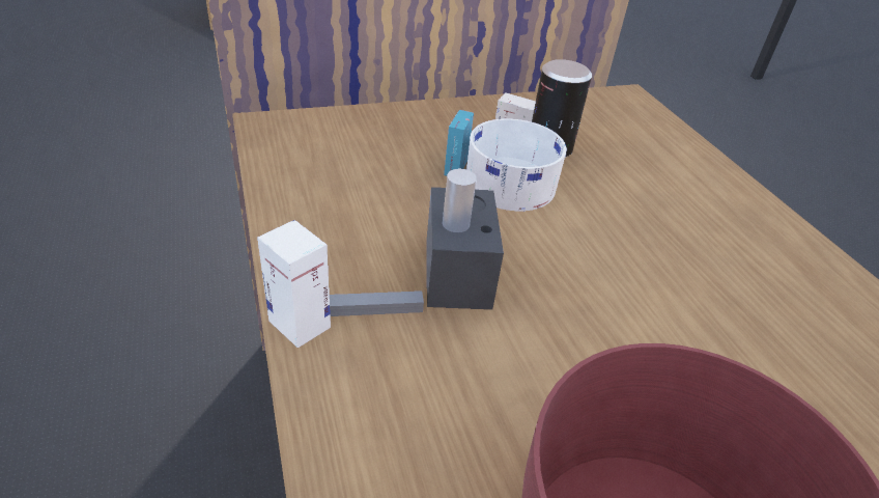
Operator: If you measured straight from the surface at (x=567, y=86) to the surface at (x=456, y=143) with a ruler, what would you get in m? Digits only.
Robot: 0.163
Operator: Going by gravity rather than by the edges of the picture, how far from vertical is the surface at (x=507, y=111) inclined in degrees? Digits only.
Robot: 0
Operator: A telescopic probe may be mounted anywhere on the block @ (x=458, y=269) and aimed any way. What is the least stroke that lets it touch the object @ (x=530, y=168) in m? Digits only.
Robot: 0.076
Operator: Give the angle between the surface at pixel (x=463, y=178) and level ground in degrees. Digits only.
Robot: 0
